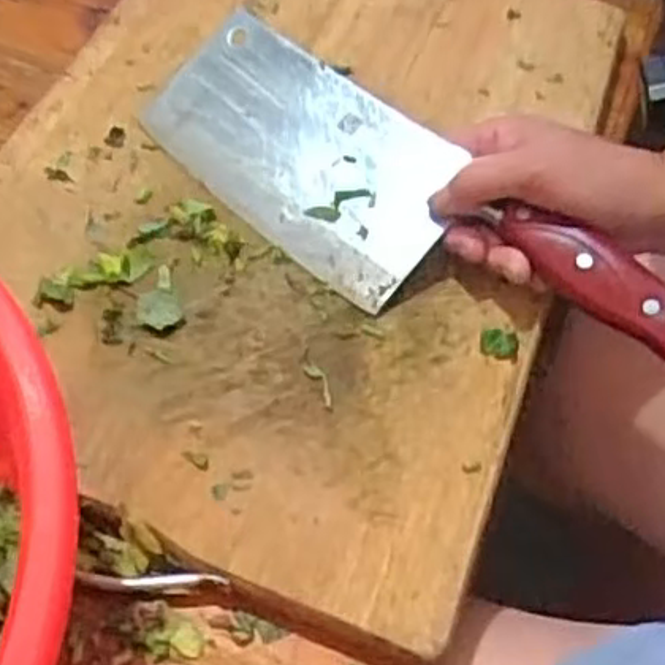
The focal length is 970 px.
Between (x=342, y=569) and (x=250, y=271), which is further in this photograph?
(x=250, y=271)

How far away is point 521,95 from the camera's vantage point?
57.6cm

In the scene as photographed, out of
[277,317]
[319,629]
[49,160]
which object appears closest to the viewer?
[319,629]

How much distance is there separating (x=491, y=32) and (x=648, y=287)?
230 millimetres

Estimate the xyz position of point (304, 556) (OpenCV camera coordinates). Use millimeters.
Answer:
(-12, 93, 414)

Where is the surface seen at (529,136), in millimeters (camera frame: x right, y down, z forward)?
(94, -93, 465)

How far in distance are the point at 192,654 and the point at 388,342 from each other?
0.543ft

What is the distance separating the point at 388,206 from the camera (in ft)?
1.611

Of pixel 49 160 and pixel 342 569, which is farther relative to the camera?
pixel 49 160

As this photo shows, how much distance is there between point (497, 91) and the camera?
57.6 cm

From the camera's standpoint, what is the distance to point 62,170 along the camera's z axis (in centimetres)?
52.5

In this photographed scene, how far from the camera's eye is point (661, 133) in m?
0.466

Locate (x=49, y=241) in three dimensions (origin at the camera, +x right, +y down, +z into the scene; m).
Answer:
(-0.148, -0.047, 0.498)

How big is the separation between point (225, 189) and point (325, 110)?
6.8 centimetres

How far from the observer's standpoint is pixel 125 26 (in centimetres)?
58.9

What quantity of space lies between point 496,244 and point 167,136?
7.59 inches

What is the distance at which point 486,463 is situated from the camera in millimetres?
443

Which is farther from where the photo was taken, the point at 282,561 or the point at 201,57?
the point at 201,57

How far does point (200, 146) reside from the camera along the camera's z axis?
1.730 ft

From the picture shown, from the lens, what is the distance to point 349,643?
16.05 inches

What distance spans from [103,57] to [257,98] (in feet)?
0.379

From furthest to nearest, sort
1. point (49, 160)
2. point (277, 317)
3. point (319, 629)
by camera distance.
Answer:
1. point (49, 160)
2. point (277, 317)
3. point (319, 629)

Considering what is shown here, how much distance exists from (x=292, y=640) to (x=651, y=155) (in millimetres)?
269
